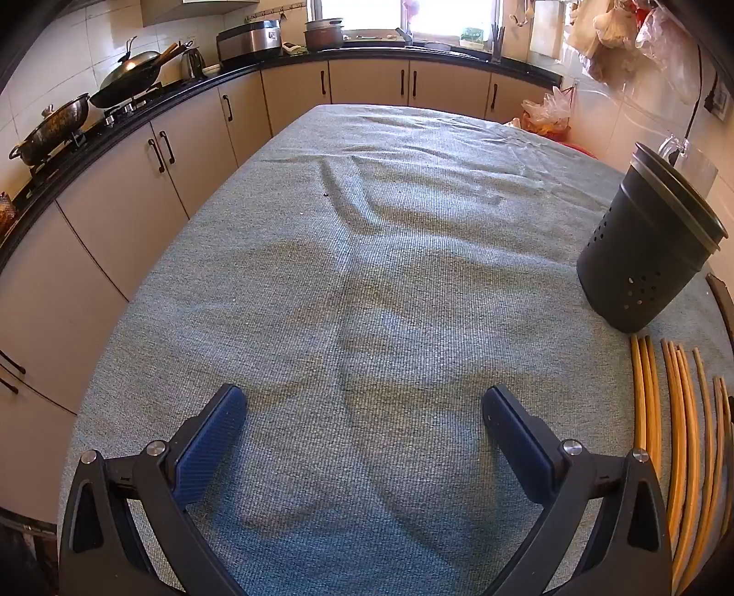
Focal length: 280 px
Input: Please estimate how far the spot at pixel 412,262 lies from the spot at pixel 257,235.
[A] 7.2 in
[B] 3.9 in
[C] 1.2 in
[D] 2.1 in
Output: B
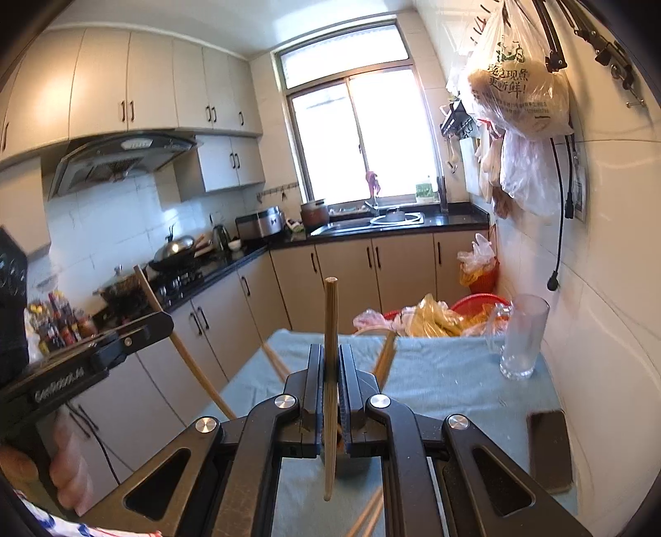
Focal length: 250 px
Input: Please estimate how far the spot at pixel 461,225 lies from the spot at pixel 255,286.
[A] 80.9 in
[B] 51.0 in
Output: B
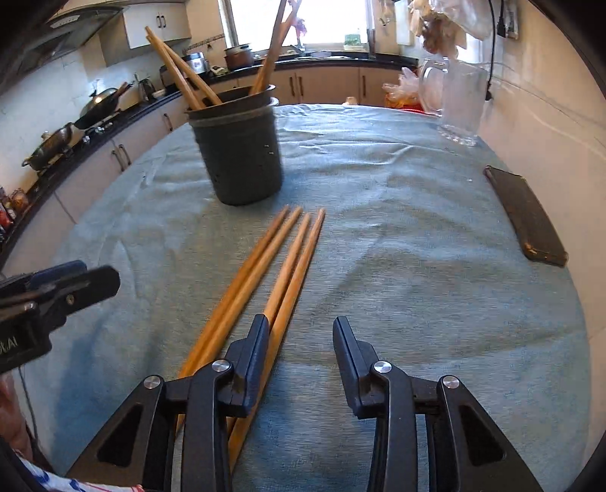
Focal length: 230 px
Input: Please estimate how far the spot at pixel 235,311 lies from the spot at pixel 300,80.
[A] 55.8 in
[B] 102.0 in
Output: A
